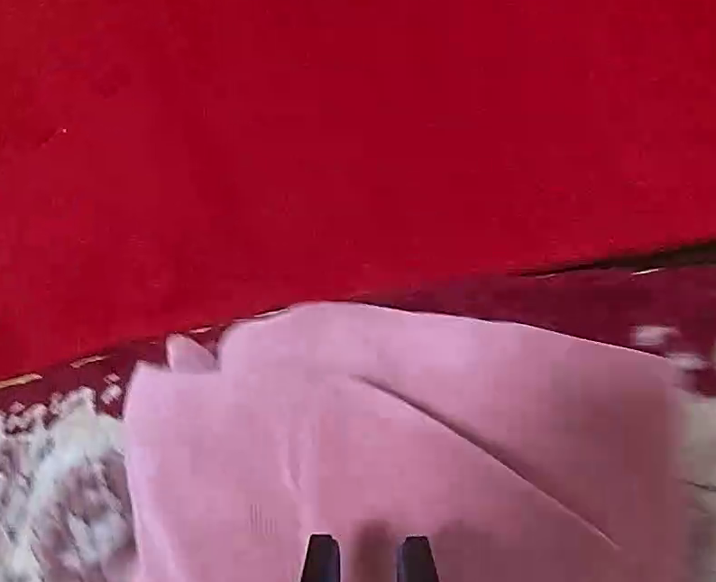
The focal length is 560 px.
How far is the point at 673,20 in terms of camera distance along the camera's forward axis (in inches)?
10.87

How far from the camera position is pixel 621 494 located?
0.15 m

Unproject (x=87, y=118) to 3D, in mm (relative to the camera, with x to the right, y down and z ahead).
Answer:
(-265, -183, 488)

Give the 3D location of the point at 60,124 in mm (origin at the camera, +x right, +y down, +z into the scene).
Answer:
(-305, -188, 504)

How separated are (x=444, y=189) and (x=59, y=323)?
0.46 meters

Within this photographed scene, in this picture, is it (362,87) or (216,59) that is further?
(216,59)

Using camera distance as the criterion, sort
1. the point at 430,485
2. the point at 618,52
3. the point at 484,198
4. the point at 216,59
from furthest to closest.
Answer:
1. the point at 216,59
2. the point at 484,198
3. the point at 618,52
4. the point at 430,485

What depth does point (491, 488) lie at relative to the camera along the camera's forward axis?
162 millimetres

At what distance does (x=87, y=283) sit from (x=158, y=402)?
0.36 metres

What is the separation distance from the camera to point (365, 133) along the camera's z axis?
0.39m

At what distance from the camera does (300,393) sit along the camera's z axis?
214 millimetres

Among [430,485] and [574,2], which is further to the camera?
[574,2]

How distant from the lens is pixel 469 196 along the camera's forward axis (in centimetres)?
36.2

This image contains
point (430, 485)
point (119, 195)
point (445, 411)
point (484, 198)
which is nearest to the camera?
point (430, 485)

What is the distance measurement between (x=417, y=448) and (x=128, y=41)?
1.511 ft

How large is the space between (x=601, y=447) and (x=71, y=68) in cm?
56.5

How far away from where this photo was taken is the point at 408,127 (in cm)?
37.1

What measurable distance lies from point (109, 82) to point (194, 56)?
10.5cm

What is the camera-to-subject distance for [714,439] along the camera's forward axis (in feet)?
0.69

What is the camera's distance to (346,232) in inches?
16.05

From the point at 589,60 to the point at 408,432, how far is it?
265mm

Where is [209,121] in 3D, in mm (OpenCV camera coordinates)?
(-121, -145, 437)

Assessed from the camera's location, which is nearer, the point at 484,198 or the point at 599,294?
the point at 599,294
